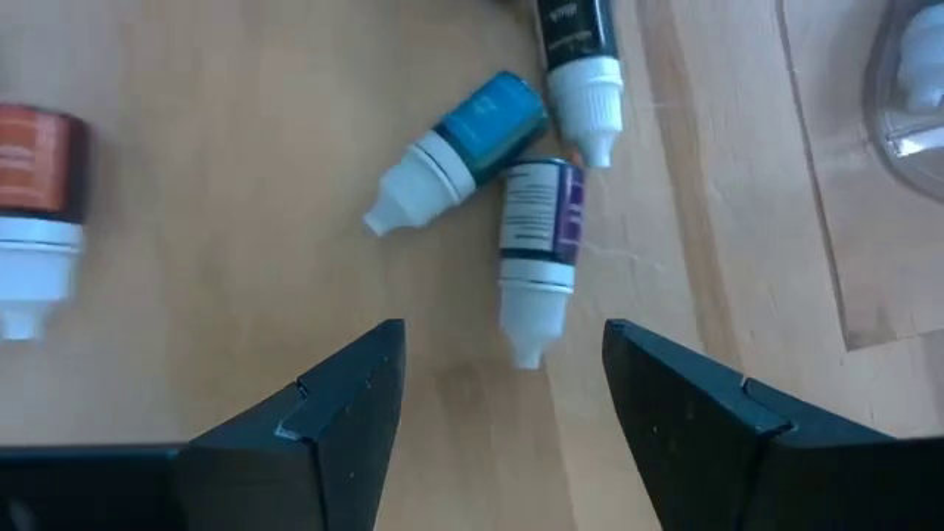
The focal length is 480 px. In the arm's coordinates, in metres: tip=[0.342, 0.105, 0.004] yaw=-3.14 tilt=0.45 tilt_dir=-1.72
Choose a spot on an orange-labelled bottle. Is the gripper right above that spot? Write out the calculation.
Orange-labelled bottle: pixel (31, 192)
Where the gripper would land: (516, 345)
Gap right in the picture: about -0.100 m
Gap up in the picture: about 0.032 m
Picture right, in the arm's axes = (cos(yaw), sin(yaw)) = (cos(-3.14), sin(-3.14)) = (-1.000, -0.002)
Picture up, in the arm's axes = (-sin(yaw), cos(yaw)) = (0.002, -1.000)
Move = gap right * picture right + gap up * picture up = -0.100 * (-1.000, -0.002) + 0.032 * (0.002, -1.000) = (0.100, -0.032) m
Goal = tip + move = (0.342, 0.105) + (0.100, -0.032) = (0.442, 0.073) m
Distance to move = sqrt(0.100^2 + (-0.032)^2) = 0.105 m
Lined up (within 0.02 m)? 0.105 >= 0.02, so no
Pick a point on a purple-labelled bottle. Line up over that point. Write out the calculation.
Purple-labelled bottle: pixel (534, 252)
Where the gripper would land: (516, 345)
Gap right in the picture: about 0.003 m
Gap up in the picture: about 0.021 m
Picture right, in the arm's axes = (cos(yaw), sin(yaw)) = (cos(-3.14), sin(-3.14)) = (-1.000, -0.002)
Picture up, in the arm's axes = (-sin(yaw), cos(yaw)) = (0.002, -1.000)
Move = gap right * picture right + gap up * picture up = 0.003 * (-1.000, -0.002) + 0.021 * (0.002, -1.000) = (-0.003, -0.021) m
Goal = tip + move = (0.342, 0.105) + (-0.003, -0.021) = (0.339, 0.084) m
Distance to move = sqrt((-0.003)^2 + (-0.021)^2) = 0.021 m
Lined up to begin with (within 0.02 m)? 0.021 >= 0.02, so no
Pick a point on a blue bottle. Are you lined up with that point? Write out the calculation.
Blue bottle: pixel (453, 148)
Where the gripper would land: (516, 345)
Gap right in the picture: about -0.015 m
Gap up in the picture: about 0.044 m
Picture right, in the arm's axes = (cos(yaw), sin(yaw)) = (cos(-3.14), sin(-3.14)) = (-1.000, -0.002)
Picture up, in the arm's axes = (-sin(yaw), cos(yaw)) = (0.002, -1.000)
Move = gap right * picture right + gap up * picture up = -0.015 * (-1.000, -0.002) + 0.044 * (0.002, -1.000) = (0.015, -0.044) m
Goal = tip + move = (0.342, 0.105) + (0.015, -0.044) = (0.357, 0.061) m
Distance to move = sqrt(0.015^2 + (-0.044)^2) = 0.046 m
Lined up (within 0.02 m)? 0.046 >= 0.02, so no
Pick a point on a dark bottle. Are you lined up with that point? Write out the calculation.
Dark bottle: pixel (573, 43)
Where the gripper would land: (516, 345)
Gap right in the picture: about 0.013 m
Gap up in the picture: about 0.071 m
Picture right, in the arm's axes = (cos(yaw), sin(yaw)) = (cos(-3.14), sin(-3.14)) = (-1.000, -0.002)
Picture up, in the arm's axes = (-sin(yaw), cos(yaw)) = (0.002, -1.000)
Move = gap right * picture right + gap up * picture up = 0.013 * (-1.000, -0.002) + 0.071 * (0.002, -1.000) = (-0.013, -0.071) m
Goal = tip + move = (0.342, 0.105) + (-0.013, -0.071) = (0.329, 0.034) m
Distance to move = sqrt((-0.013)^2 + (-0.071)^2) = 0.072 m
Lined up (within 0.02 m)? 0.072 >= 0.02, so no
